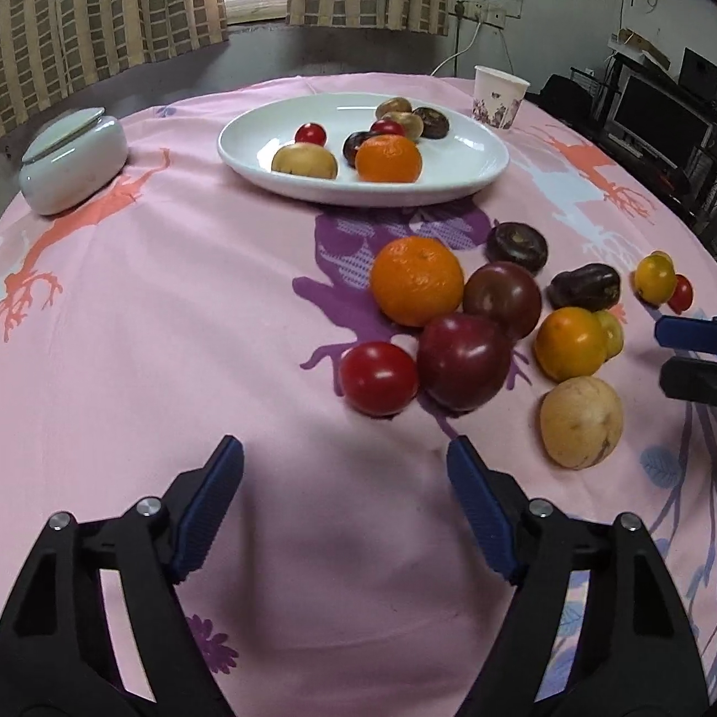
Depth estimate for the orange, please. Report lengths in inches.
7.8
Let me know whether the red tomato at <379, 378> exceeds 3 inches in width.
no
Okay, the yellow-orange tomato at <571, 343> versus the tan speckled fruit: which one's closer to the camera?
tan speckled fruit
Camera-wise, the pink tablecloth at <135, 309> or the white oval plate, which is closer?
pink tablecloth
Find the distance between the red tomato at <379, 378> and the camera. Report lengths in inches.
4.9
